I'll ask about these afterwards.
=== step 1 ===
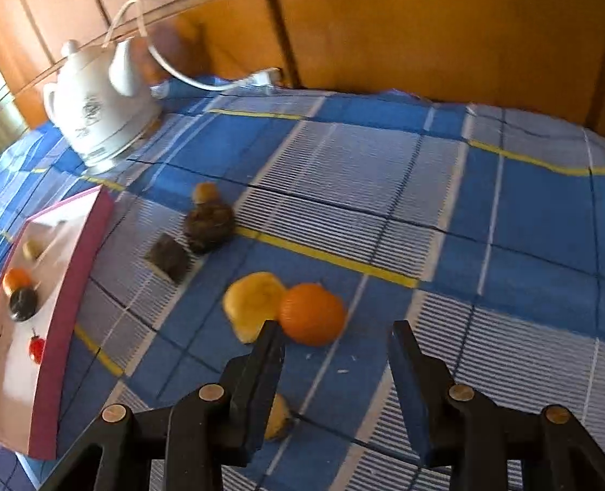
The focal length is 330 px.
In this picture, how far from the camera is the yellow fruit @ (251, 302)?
206 millimetres.
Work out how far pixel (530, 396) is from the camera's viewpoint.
146 millimetres.
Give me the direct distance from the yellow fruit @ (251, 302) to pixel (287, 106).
268 millimetres.
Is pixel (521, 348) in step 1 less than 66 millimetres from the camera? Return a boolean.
False
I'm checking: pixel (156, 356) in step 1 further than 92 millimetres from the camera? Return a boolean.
True
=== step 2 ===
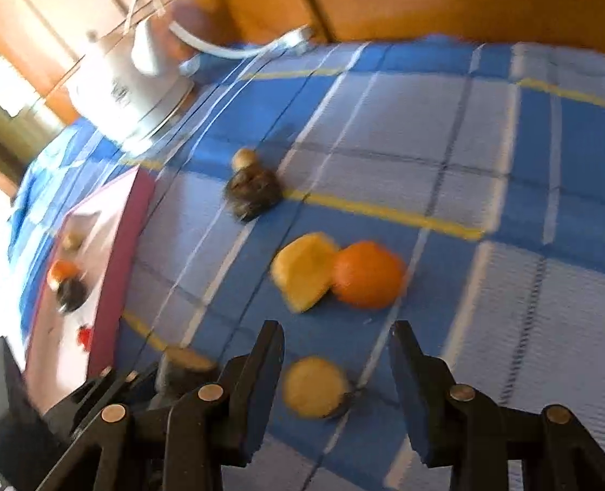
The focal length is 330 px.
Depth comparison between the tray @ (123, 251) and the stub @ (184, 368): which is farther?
The tray.
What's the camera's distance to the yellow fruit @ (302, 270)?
192 millimetres.
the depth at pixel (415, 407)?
76 millimetres.
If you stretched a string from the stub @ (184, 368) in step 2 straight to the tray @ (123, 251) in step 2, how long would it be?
165 millimetres.
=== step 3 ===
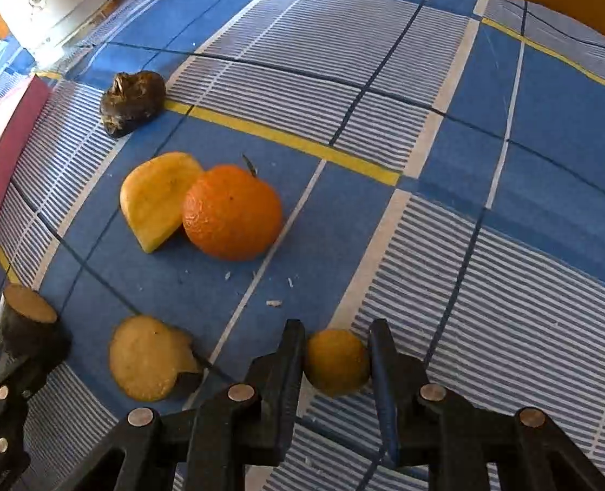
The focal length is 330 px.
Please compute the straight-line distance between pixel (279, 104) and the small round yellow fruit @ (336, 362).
134 millimetres.
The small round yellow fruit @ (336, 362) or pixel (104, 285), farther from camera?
Pixel (104, 285).
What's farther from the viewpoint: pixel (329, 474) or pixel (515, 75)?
Pixel (515, 75).
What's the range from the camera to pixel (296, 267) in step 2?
193 millimetres.
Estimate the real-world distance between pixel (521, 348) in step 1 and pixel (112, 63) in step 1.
526 millimetres.
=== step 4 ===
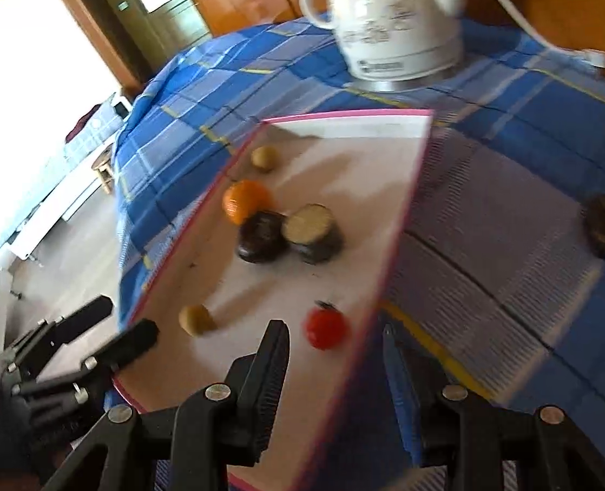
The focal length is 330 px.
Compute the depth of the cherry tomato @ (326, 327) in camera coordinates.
183 millimetres.
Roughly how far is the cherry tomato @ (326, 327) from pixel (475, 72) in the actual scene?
329 millimetres.
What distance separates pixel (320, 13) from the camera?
645 millimetres.
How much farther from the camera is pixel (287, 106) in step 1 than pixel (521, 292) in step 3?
266 millimetres.
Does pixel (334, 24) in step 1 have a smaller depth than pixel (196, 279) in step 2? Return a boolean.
False
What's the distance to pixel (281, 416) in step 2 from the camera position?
178 millimetres.
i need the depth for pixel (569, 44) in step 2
208 millimetres.
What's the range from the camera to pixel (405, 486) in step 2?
130 millimetres.
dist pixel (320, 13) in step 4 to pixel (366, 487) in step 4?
843 millimetres.
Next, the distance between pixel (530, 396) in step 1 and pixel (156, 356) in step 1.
255 millimetres.
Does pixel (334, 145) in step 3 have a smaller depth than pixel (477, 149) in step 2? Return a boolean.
True
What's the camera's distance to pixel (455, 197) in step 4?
222 millimetres.
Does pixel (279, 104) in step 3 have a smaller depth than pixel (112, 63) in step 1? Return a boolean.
True
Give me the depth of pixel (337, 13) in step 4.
306 millimetres.
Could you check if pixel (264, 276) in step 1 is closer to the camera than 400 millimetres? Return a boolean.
True
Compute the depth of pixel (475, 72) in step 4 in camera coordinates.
305 millimetres.
